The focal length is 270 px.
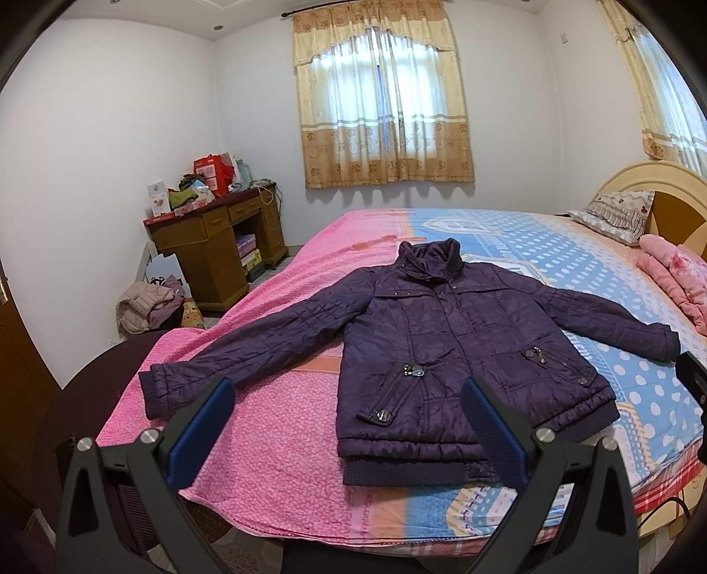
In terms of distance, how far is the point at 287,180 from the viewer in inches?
92.50

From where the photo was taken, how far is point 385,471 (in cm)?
26.0

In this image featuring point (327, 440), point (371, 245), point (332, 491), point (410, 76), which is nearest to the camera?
point (332, 491)

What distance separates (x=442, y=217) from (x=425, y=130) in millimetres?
1183

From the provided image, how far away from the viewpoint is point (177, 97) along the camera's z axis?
4.952ft

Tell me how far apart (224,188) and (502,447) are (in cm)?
247.6

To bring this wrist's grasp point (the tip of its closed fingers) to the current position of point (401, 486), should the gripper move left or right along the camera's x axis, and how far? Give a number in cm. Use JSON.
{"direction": "right", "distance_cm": 6.4}

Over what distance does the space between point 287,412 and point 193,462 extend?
12.74 inches

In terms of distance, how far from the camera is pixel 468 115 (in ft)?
5.721

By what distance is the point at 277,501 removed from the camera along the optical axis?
0.258 m

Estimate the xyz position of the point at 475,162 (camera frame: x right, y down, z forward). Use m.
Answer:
(1.138, -1.206, 1.948)

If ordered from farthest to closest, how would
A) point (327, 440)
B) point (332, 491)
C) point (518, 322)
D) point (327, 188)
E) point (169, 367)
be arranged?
point (327, 188), point (518, 322), point (169, 367), point (327, 440), point (332, 491)

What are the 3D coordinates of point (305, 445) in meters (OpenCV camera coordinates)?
(-0.052, 0.192, 0.322)

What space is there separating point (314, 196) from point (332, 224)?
1.347m

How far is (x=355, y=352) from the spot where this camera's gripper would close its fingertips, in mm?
305

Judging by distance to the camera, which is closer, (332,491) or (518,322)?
(332,491)

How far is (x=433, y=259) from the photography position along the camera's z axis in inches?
28.23

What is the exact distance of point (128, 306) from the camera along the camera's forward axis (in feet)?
4.262

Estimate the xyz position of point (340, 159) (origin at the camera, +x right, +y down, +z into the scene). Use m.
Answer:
(-0.034, -1.217, 2.116)

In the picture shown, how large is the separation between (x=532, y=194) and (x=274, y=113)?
8.250 ft

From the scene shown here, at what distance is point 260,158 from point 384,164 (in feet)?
3.901

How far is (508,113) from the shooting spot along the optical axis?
1.626 m

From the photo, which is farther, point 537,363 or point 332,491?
point 537,363

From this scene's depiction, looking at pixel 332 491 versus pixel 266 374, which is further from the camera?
pixel 266 374

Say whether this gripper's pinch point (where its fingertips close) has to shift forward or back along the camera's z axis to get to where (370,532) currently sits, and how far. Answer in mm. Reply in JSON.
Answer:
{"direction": "forward", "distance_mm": 89}

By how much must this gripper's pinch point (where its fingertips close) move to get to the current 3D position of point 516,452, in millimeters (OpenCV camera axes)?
(52, 11, -71)

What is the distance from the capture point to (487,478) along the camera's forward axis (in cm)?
23.8
